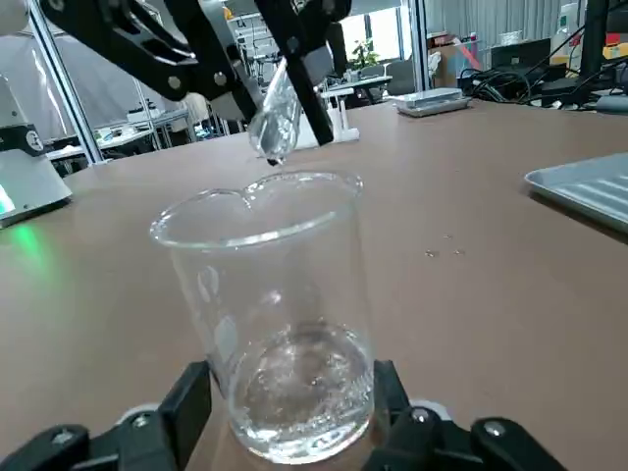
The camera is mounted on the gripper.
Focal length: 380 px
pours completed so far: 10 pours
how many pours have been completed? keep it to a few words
10 pours
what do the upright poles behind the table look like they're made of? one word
metal
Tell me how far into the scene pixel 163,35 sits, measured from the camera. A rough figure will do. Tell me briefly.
Roughly 213 millimetres.
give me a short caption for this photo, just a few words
robot grippers handling clear containers
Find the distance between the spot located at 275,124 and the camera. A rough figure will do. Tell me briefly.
About 242 millimetres from the camera.
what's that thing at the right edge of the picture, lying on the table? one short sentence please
it's a shallow grey tray with ridges.
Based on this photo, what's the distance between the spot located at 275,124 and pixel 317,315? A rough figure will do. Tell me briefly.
Roughly 145 millimetres in a straight line.
